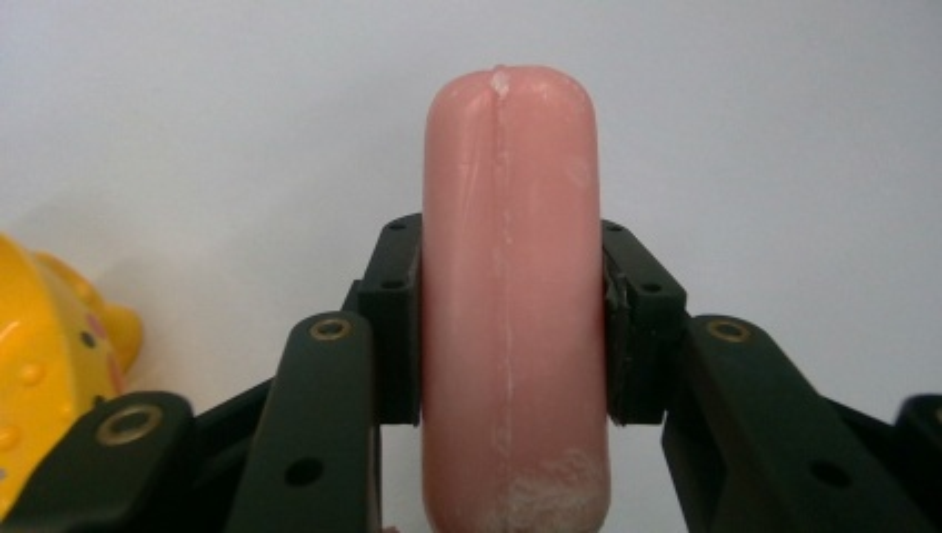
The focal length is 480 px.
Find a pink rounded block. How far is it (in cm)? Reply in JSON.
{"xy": [514, 438], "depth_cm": 7.3}
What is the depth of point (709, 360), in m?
0.067
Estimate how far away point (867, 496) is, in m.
0.047
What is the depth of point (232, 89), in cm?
23.4
